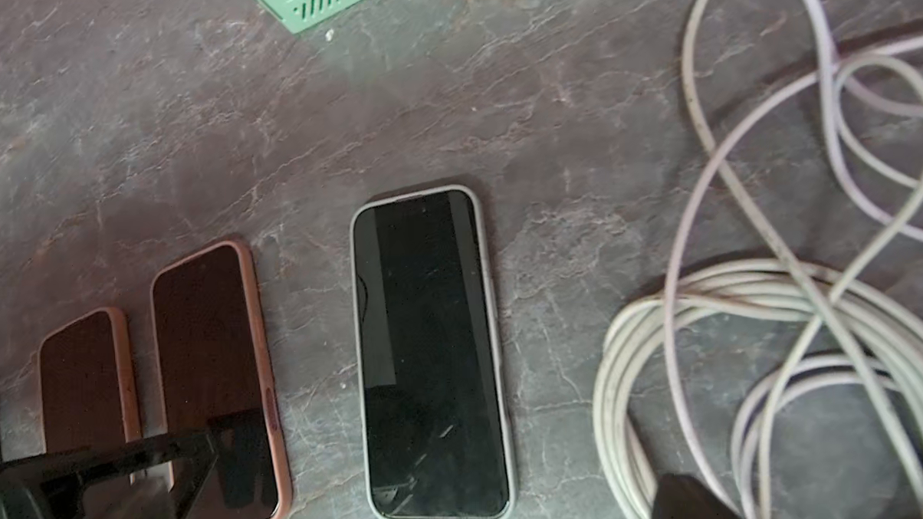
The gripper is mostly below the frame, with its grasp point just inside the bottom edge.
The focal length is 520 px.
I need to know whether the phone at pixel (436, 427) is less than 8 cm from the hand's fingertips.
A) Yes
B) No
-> B
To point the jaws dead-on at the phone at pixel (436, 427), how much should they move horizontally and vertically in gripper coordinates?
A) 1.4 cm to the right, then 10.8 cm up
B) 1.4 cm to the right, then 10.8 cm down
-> B
